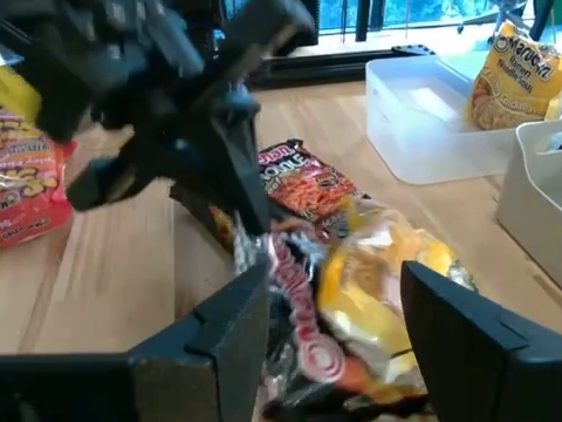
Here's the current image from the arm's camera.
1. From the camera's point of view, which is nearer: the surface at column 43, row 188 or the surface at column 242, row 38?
The closer one is the surface at column 242, row 38.
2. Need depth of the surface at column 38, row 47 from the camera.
It's roughly 16.1 centimeters from the lens.
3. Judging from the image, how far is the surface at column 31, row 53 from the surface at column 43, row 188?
They're about 19.0 centimeters apart.
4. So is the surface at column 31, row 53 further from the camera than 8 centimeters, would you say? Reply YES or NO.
YES
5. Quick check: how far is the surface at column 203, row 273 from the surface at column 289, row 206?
That's roughly 8.4 centimeters.
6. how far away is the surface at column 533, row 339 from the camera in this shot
Close to 6.0 centimeters.
